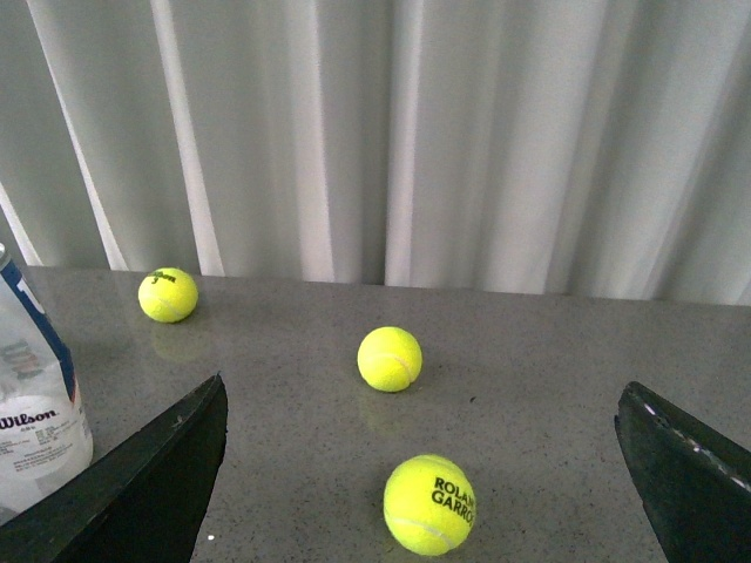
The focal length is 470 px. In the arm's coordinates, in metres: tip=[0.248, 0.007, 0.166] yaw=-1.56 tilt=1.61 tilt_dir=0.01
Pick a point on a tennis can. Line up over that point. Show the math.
Tennis can: at (35, 400)
Where the gripper would land: below the picture
Error right in the picture ≈ -0.246 m
Error up in the picture ≈ 0.170 m
Picture right, in the arm's axes = (cos(yaw), sin(yaw)) = (cos(-1.56), sin(-1.56)) = (0.011, -1.000)
Picture up, in the arm's axes = (-sin(yaw), cos(yaw)) = (1.000, 0.011)
Move = error right × picture right + error up × picture up = -0.246 × (0.011, -1.000) + 0.170 × (1.000, 0.011) = (0.167, 0.248) m
Target = tip + move = (0.248, 0.007) + (0.167, 0.248) = (0.415, 0.255) m
Length of the move = √(0.167² + 0.248²) = 0.299 m
Lined up before the move (within 0.02 m)? 0.299 ≥ 0.02, so no
